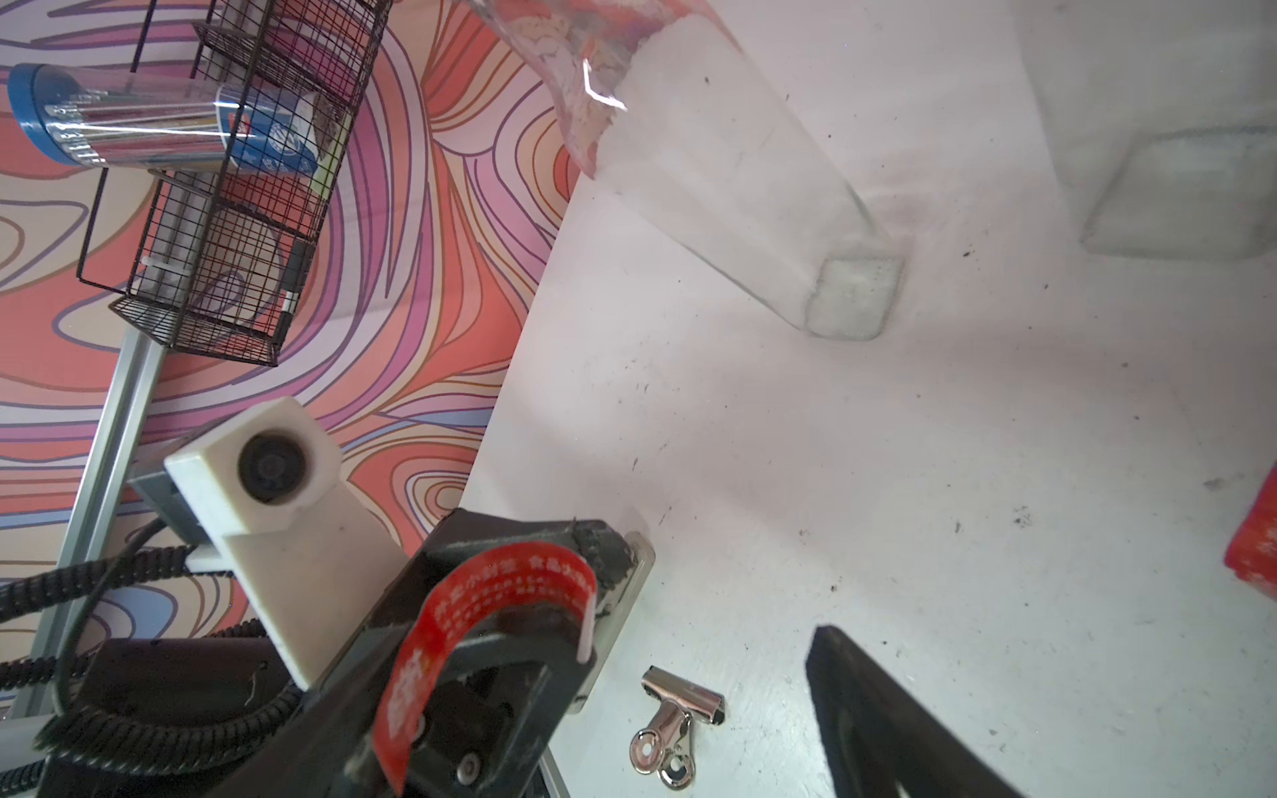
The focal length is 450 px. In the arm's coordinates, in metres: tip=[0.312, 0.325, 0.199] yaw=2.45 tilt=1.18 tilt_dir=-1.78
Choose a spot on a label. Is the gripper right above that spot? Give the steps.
Label: at (483, 606)
Where the gripper would land: (922, 658)
Gap right in the picture ≈ -0.025 m
Gap up in the picture ≈ 0.009 m
Picture right, in the arm's axes = (cos(yaw), sin(yaw)) = (cos(2.45), sin(2.45)) = (-0.770, 0.638)
Picture up, in the arm's axes = (-sin(yaw), cos(yaw)) = (-0.638, -0.770)
Move = gap right × picture right + gap up × picture up = -0.025 × (-0.770, 0.638) + 0.009 × (-0.638, -0.770) = (0.014, -0.023) m
New position = tip + move = (0.312, 0.325) + (0.014, -0.023) = (0.326, 0.302) m
Distance to move = √(0.014² + (-0.023)²) = 0.027 m
Lined up (within 0.02 m)? 0.027 ≥ 0.02, so no
